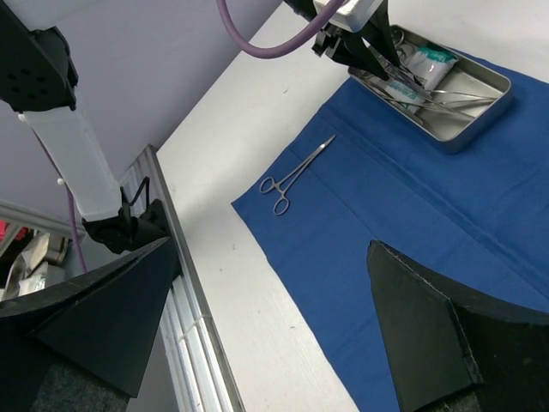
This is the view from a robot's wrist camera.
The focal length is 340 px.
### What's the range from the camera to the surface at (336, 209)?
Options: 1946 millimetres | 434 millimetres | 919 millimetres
434 millimetres

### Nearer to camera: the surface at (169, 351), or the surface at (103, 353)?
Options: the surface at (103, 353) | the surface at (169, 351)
the surface at (103, 353)

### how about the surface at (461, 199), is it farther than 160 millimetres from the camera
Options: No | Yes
Yes

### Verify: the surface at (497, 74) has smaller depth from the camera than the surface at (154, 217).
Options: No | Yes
Yes

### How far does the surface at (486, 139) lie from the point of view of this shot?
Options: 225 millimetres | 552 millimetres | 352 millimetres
352 millimetres

